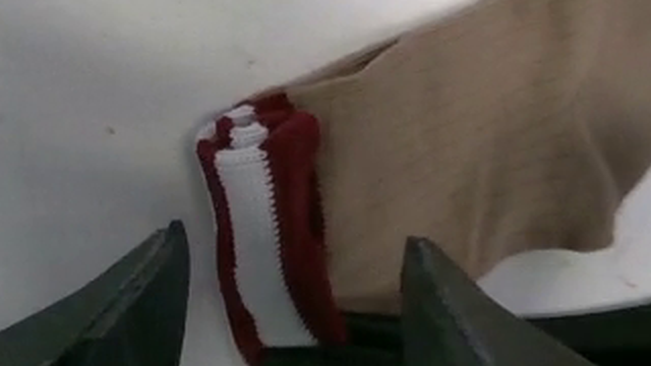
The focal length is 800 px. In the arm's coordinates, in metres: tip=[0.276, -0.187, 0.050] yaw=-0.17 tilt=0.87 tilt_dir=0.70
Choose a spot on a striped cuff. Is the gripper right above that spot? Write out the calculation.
Striped cuff: pixel (259, 149)
Where the gripper would land: (215, 207)
Error right in the picture ≈ 0.005 m
Error up in the picture ≈ 0.014 m
Picture right, in the arm's axes = (cos(yaw), sin(yaw)) = (cos(-0.17), sin(-0.17)) = (0.986, -0.169)
Picture up, in the arm's axes = (-sin(yaw), cos(yaw)) = (0.169, 0.986)
Move = error right * picture right + error up * picture up = 0.005 * (0.986, -0.169) + 0.014 * (0.169, 0.986) = (0.007, 0.013) m
New position = tip + move = (0.276, -0.187) + (0.007, 0.013) = (0.283, -0.174) m
Distance to move = sqrt(0.007^2 + 0.013^2) = 0.015 m
Lined up (within 0.02 m)? 0.015 < 0.02, so yes
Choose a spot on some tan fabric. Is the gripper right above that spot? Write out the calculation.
Tan fabric: pixel (489, 135)
Where the gripper would land: (215, 207)
Error right in the picture ≈ 0.089 m
Error up in the picture ≈ 0.004 m
Picture right, in the arm's axes = (cos(yaw), sin(yaw)) = (cos(-0.17), sin(-0.17)) = (0.986, -0.169)
Picture up, in the arm's axes = (-sin(yaw), cos(yaw)) = (0.169, 0.986)
Move = error right * picture right + error up * picture up = 0.089 * (0.986, -0.169) + 0.004 * (0.169, 0.986) = (0.088, -0.011) m
New position = tip + move = (0.276, -0.187) + (0.088, -0.011) = (0.364, -0.198) m
Distance to move = sqrt(0.088^2 + (-0.011)^2) = 0.089 m
Lined up (within 0.02 m)? 0.089 >= 0.02, so no
